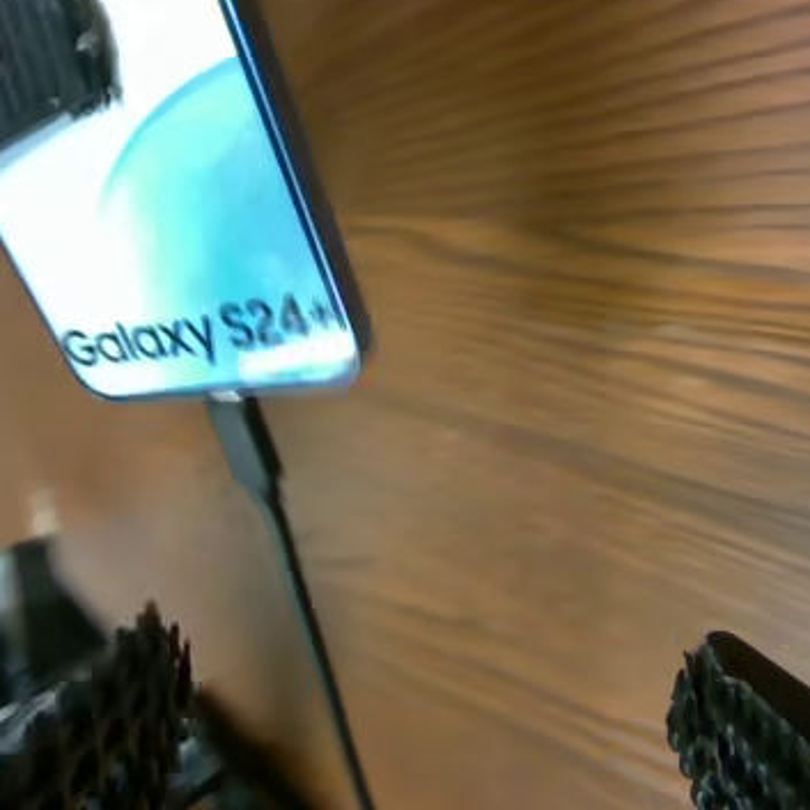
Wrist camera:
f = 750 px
**Question:** For alignment with the phone, is a left correction of the hand required? Write 1 for yes and 0 for no.
**Answer:** 1

